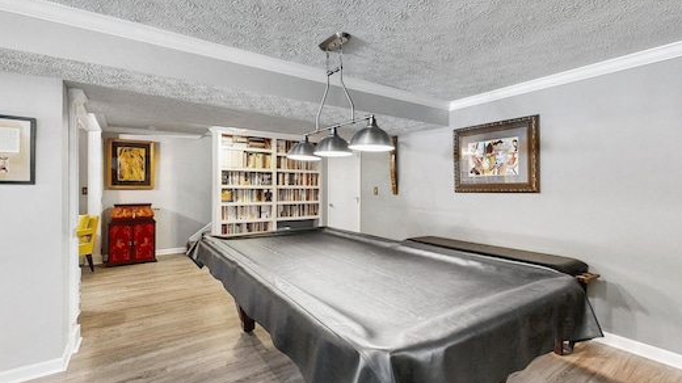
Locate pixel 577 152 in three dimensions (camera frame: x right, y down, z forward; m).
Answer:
(2.04, -0.33, 2.74)

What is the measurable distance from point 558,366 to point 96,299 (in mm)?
4348

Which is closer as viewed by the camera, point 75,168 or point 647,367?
point 647,367

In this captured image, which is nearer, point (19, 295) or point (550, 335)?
point (550, 335)

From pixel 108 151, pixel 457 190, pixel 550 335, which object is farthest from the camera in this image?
pixel 108 151

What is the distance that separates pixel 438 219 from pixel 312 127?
2256 mm

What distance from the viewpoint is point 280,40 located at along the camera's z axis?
2201 millimetres

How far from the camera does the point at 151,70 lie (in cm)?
210

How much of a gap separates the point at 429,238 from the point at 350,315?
2.63 metres

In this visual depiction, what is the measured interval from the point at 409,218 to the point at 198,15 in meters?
3.36

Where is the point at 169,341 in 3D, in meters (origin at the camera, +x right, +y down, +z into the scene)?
(-1.37, 1.21, 2.63)

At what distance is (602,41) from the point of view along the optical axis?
7.12ft

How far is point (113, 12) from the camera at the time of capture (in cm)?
188

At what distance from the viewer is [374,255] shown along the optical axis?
92.8 inches

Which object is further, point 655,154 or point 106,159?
point 106,159

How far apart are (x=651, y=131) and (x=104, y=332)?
462cm

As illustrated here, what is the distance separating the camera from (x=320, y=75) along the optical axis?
2799 mm

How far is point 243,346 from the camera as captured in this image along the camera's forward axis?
2559 mm

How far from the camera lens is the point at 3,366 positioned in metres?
2.07

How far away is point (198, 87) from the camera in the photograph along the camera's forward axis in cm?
235

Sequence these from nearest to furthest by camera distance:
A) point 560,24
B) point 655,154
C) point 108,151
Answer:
point 560,24
point 655,154
point 108,151

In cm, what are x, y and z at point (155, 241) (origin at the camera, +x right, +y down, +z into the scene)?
(-311, 84, 545)

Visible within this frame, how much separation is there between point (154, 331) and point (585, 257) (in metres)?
3.72
